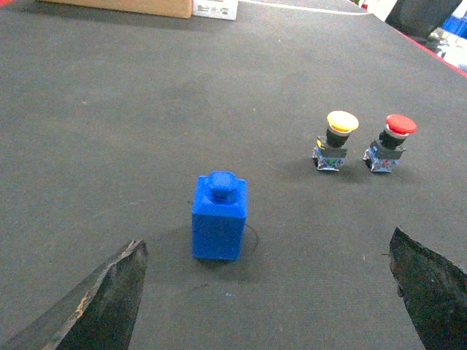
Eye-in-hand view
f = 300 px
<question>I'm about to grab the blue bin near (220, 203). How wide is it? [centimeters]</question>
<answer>I'd put it at 4.5 cm.</answer>
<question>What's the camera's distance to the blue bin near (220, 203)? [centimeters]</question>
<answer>The camera is 24.8 cm from the blue bin near (220, 203).</answer>
